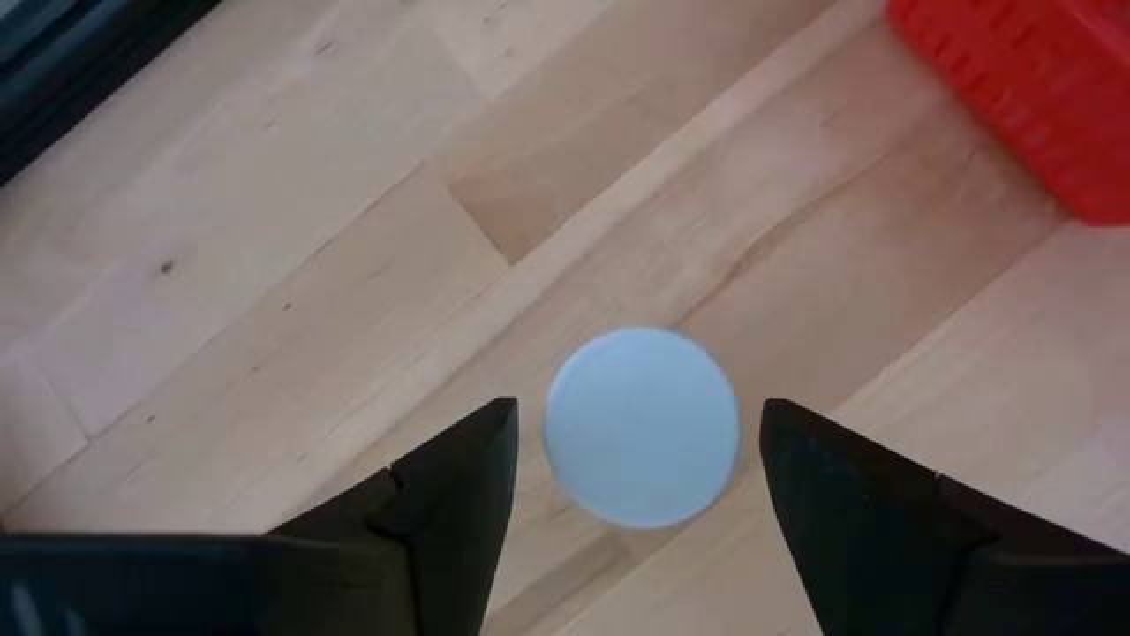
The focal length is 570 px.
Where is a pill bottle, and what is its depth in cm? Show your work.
Position in the image: (640, 426)
Endpoints: (640, 327), (640, 529)
Size in the image = 529 - 327 = 202 px
Physical size ≈ 3.4 cm
Distance from the camera = focal length * physical size / size in the image = 570 * 3.4 / 202 = 9.6 cm
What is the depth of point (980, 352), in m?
0.160
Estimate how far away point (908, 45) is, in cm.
17.0
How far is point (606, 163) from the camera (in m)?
0.175
